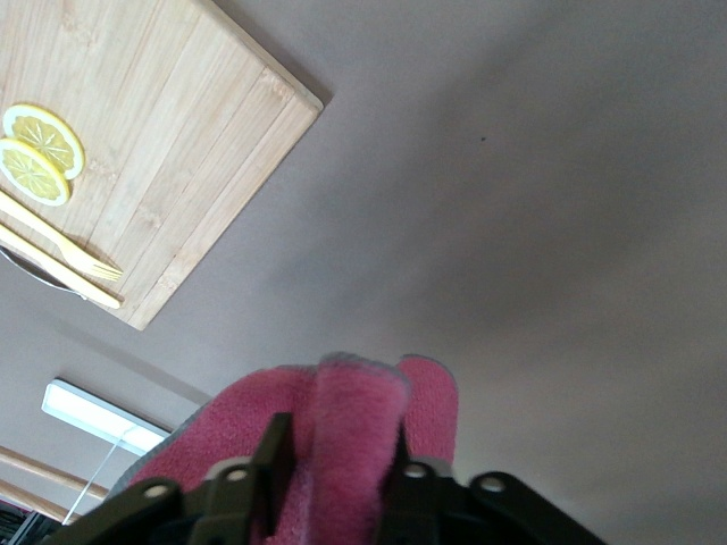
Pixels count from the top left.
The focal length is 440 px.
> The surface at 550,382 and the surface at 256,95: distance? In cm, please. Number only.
34.4
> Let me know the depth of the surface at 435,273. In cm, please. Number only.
34.8
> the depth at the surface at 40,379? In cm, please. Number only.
59.2
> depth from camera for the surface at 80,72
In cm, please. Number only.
27.8
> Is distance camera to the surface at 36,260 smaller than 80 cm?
Yes
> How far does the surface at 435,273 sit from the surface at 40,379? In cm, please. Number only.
57.3
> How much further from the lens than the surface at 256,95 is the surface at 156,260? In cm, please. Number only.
11.4
